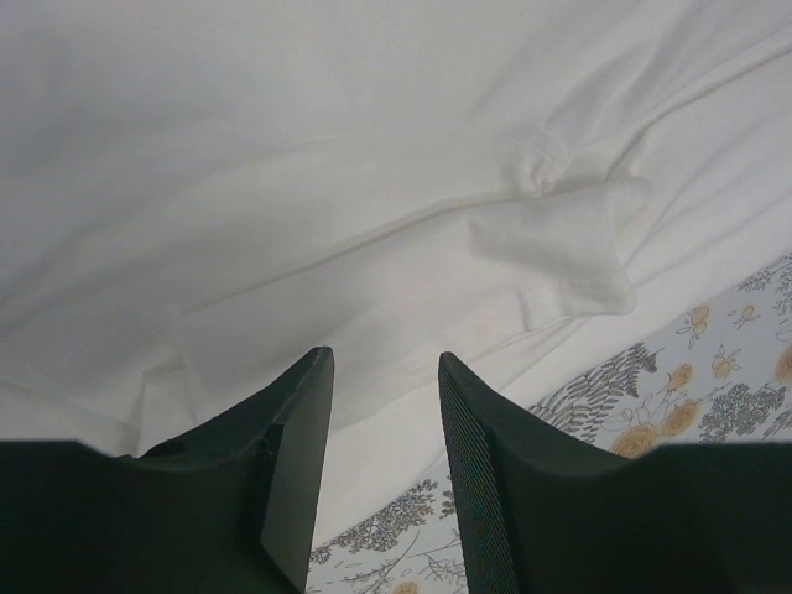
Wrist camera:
With the white fabric at 238,173 as the goal, is the required motion of the floral cloth at 708,380 to the left or to the right in the image?
=> left
Destination is the floral cloth at 708,380. Moving the white fabric at 238,173 there: closer to the camera or farther from the camera?
=> farther
Relative to the white fabric at 238,173, is the floral cloth at 708,380 up or down in the image?
=> down
